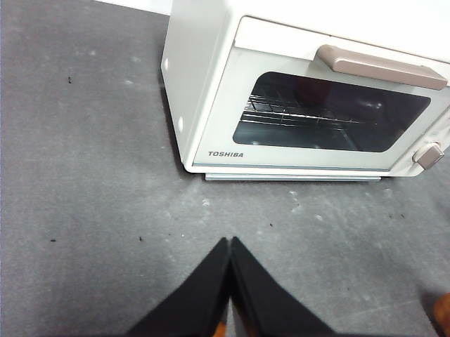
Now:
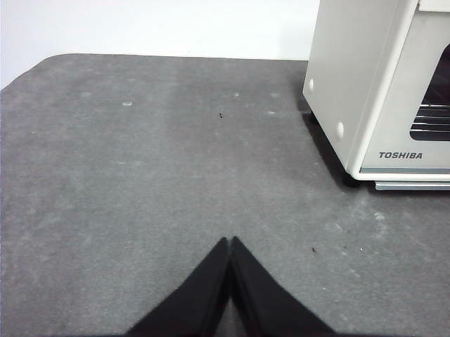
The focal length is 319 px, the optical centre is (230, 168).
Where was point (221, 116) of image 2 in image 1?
[69, 81]
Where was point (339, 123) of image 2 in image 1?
[181, 118]
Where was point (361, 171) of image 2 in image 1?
[193, 165]
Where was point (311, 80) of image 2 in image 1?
[167, 59]
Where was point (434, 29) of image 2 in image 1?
[248, 62]
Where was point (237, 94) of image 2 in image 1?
[93, 52]
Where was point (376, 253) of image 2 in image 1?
[194, 238]
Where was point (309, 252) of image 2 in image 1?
[136, 241]
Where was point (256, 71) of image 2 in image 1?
[121, 24]
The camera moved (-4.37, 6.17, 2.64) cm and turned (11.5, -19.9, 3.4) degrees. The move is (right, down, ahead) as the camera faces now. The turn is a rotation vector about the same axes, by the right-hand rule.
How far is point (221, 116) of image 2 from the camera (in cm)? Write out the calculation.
Same point in image 1: (69, 81)
Lens distortion: small
With the camera's turn undone = (69, 81) rotated by (-11.5, 19.9, -3.4) degrees = (192, 158)
Parallax in y = 158 − 116 = 42 px
Pixels from centre = 158 − 168 = -10 px
Depth = (focal length × move down − pixels from centre × move ahead) ÷ parallax = (319 × 6.17 − (-10) × 2.64) ÷ 42 = (1968.23 − (-26.4)) ÷ 42 = 1994.63 ÷ 42 = 47.5 cm
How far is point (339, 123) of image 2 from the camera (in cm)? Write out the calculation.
Same point in image 1: (181, 118)
Lens distortion: small
With the camera's turn undone = (181, 118) rotated by (-11.5, 19.9, -3.4) degrees = (292, 183)
Parallax in y = 183 − 123 = 60 px
Pixels from centre = 183 − 168 = 15 px
Depth = (focal length × move down − pixels from centre × move ahead) ÷ parallax = (319 × 6.17 − 15 × 2.64) ÷ 60 = (1968.23 − 39.6) ÷ 60 = 1928.63 ÷ 60 = 32.1 cm
